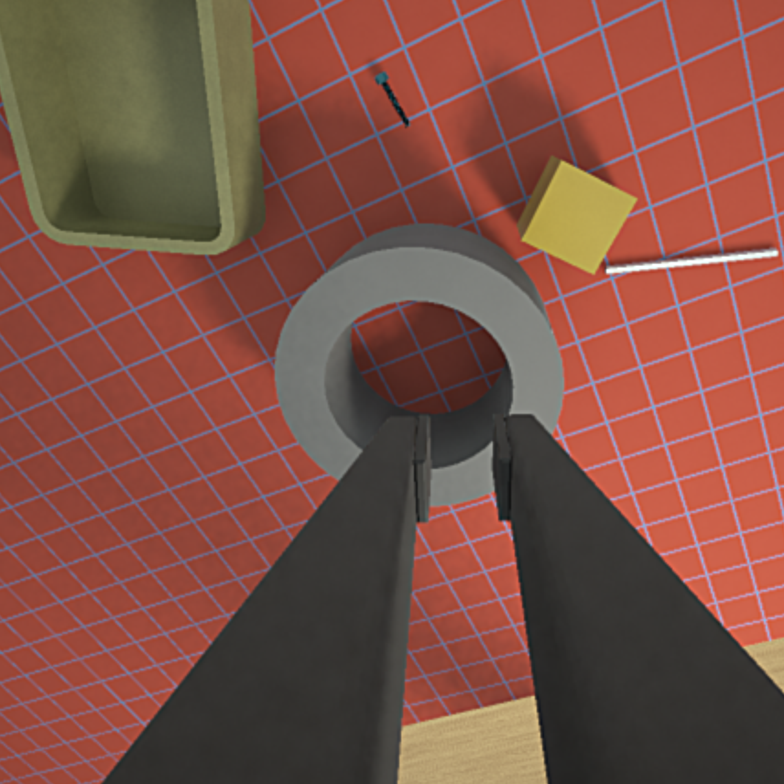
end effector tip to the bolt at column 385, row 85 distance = 7 in
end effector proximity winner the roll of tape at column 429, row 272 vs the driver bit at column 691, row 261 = the roll of tape
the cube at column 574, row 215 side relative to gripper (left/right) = right
